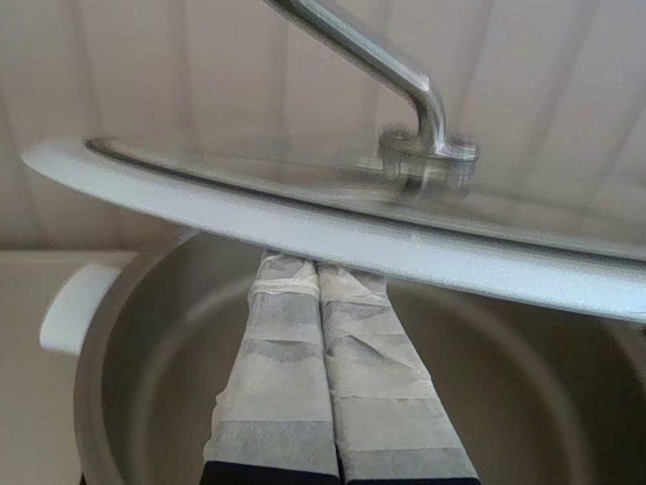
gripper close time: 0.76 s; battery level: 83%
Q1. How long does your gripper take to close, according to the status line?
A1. 0.76 s

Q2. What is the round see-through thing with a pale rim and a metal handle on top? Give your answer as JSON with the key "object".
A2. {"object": "glass lid"}

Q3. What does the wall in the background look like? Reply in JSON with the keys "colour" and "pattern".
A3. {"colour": "off-white", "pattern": "vertical lines"}

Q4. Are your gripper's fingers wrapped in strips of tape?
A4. Yes, they are.

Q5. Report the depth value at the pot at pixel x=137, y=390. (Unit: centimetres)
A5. 33.0

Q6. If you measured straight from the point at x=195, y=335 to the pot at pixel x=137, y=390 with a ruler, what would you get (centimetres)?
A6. 6.7

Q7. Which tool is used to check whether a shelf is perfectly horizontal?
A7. A spirit level

